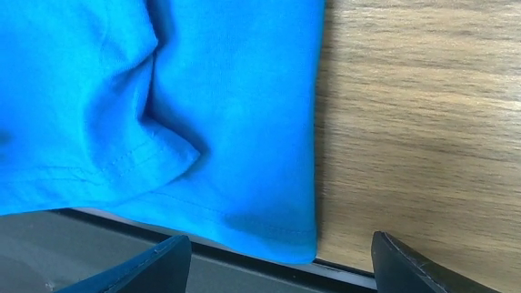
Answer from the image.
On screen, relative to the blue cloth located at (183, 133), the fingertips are lower.
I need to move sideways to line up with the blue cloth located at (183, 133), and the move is 1.7 in to the left.
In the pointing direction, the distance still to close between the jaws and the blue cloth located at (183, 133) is 1.6 in.
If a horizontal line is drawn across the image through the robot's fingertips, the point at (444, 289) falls below it.
